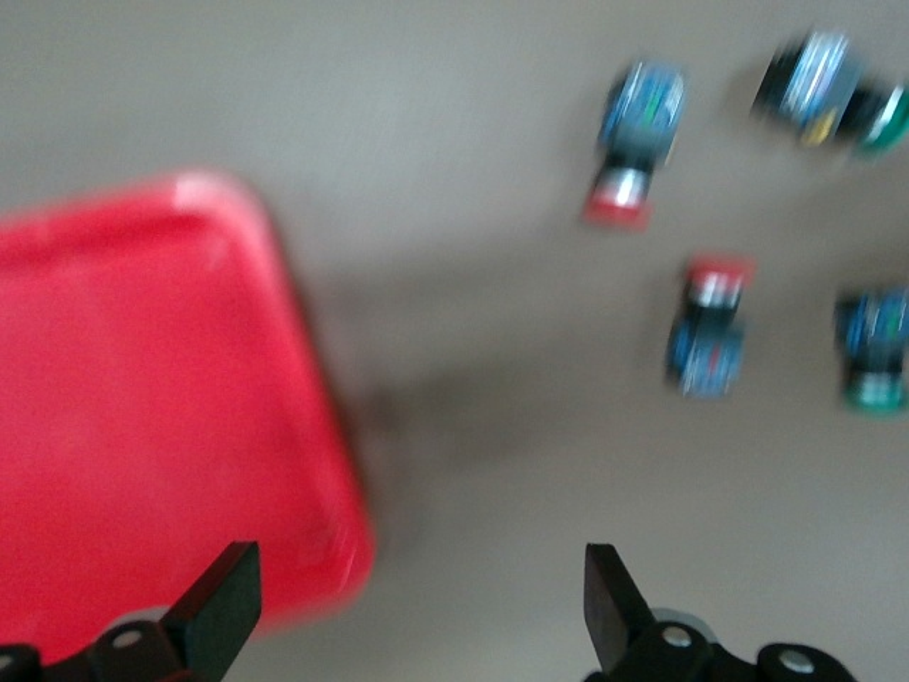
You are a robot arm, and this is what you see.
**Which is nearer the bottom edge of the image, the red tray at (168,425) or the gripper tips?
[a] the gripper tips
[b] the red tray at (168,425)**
[a] the gripper tips

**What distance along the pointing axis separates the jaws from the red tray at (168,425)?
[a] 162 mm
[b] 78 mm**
[a] 162 mm

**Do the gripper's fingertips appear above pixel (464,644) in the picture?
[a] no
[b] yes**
[b] yes

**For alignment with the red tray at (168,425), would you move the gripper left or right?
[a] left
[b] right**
[a] left

